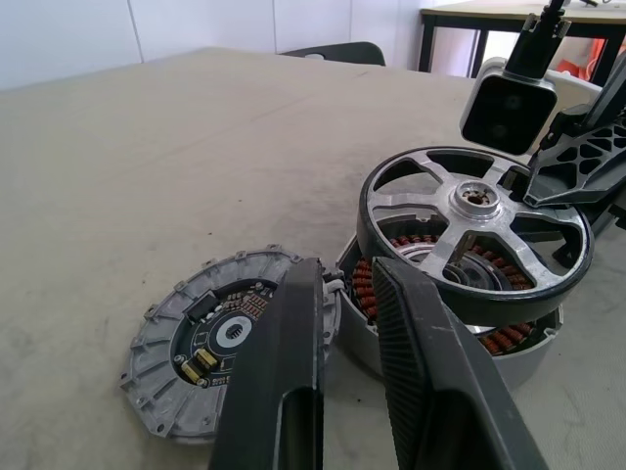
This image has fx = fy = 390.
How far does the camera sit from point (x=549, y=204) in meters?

0.141

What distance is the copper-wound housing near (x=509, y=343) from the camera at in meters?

0.134

